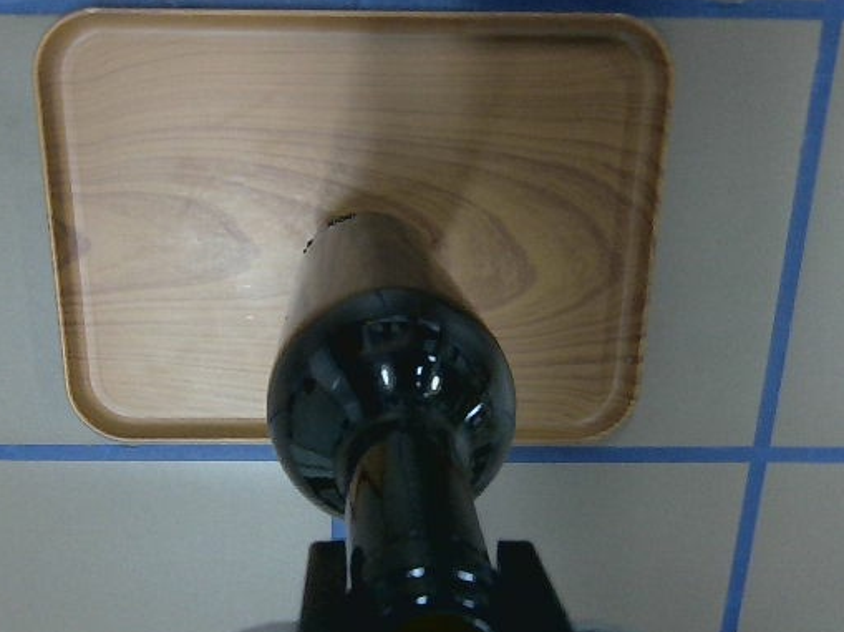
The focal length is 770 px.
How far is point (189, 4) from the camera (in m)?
0.368
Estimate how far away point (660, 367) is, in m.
0.425
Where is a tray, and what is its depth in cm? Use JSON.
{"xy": [211, 133], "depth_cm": 38.4}
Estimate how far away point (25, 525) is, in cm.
44.7
